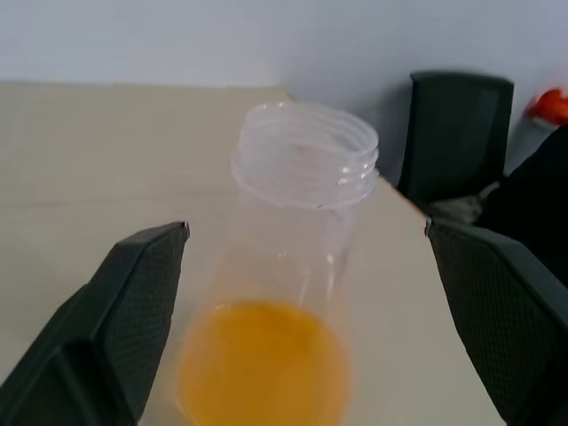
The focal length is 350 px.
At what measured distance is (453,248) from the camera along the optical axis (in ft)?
0.282

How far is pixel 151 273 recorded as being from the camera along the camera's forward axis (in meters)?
0.073

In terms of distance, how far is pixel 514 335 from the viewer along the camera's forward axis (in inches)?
2.54

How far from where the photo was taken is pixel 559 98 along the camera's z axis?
988 millimetres

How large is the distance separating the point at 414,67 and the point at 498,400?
909mm

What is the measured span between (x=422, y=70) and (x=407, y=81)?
0.043 meters

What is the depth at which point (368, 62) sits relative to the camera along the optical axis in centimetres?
80.2

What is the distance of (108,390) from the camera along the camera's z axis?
0.060 m

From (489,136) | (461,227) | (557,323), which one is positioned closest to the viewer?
(557,323)

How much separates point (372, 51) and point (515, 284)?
84.2cm

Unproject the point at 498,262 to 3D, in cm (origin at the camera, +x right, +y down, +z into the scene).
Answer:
(4.4, 1.0, 6.9)

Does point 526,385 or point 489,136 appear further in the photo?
point 489,136

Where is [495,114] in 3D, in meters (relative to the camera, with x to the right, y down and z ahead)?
(0.579, -0.262, 0.926)

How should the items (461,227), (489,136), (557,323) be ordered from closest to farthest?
(557,323) → (461,227) → (489,136)

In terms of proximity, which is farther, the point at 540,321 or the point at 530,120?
the point at 530,120

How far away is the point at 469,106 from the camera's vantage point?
88.5 centimetres

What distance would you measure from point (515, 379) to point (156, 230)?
0.279 ft

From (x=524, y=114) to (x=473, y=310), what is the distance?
123.0 cm

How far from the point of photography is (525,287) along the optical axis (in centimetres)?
6.2

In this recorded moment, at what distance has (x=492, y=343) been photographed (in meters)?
0.070

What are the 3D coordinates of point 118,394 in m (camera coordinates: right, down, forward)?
(-0.028, 0.032, 0.061)

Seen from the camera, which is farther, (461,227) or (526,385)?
(461,227)
